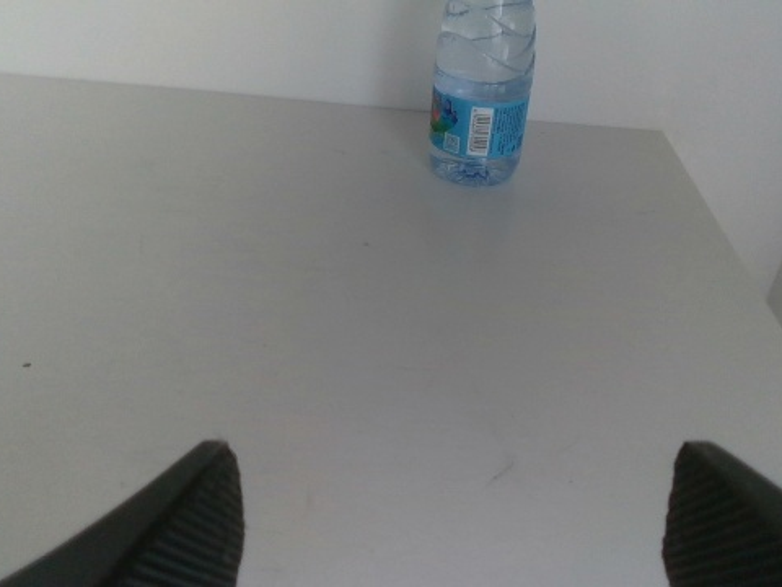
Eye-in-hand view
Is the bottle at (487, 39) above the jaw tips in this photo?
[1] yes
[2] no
[1] yes
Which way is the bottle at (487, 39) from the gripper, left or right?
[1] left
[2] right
[2] right
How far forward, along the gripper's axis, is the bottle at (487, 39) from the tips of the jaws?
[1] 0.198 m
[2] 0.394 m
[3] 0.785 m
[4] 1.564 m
[2] 0.394 m
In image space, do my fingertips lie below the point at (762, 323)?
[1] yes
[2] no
[1] yes
